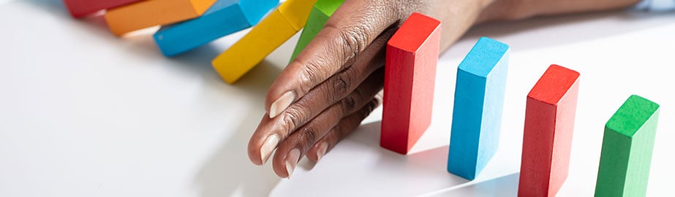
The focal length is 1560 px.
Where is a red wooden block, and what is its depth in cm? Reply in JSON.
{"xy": [410, 82], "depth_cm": 80.3}
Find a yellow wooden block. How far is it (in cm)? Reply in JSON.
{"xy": [254, 47], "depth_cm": 87.1}
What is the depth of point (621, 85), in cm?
87.7
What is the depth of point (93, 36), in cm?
93.9
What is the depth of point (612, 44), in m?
0.911
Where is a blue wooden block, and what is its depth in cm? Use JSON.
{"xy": [478, 107], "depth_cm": 78.2}
